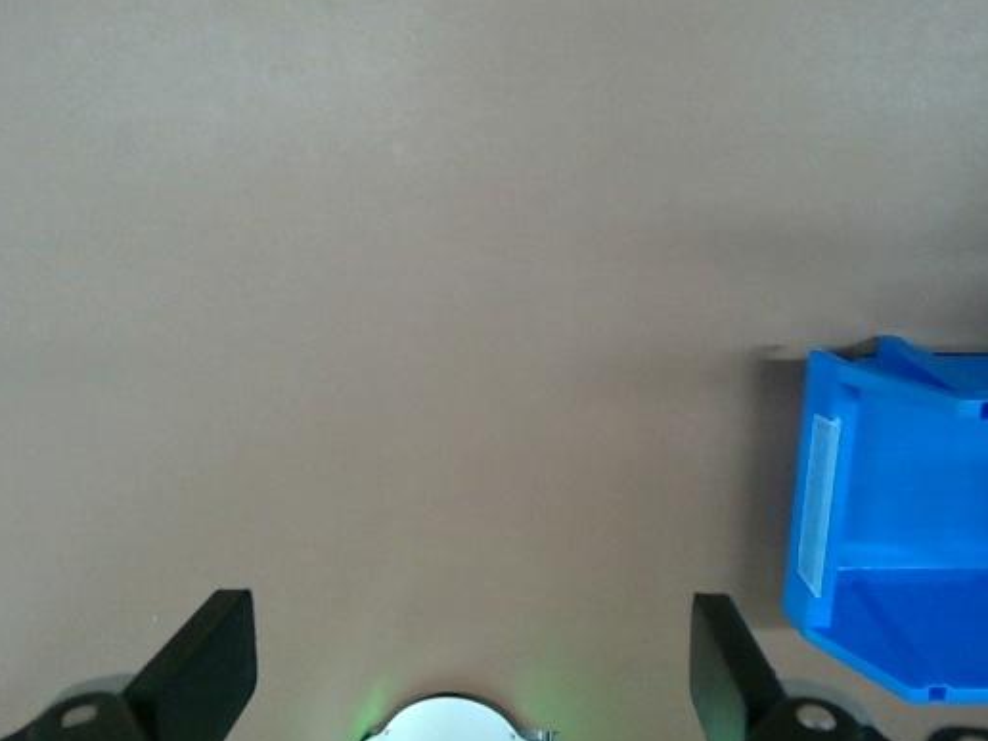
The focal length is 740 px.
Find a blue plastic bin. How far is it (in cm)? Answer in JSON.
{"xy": [960, 554], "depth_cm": 67.4}
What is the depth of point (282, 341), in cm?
63.3
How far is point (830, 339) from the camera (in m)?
0.621
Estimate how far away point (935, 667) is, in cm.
57.0
